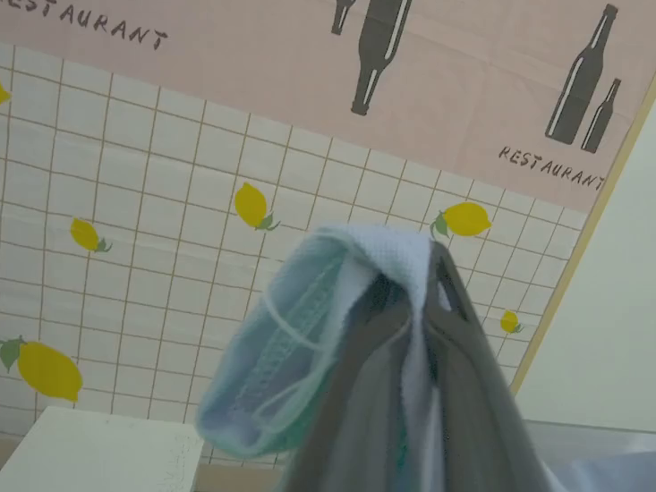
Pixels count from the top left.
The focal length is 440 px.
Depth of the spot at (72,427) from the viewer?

26.3 inches.

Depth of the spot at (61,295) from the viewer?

24.9 inches.

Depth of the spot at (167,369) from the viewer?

26.5 inches.

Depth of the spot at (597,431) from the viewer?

36.8 inches.

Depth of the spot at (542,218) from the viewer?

22.7 inches.

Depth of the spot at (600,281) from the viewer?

30.3 inches.

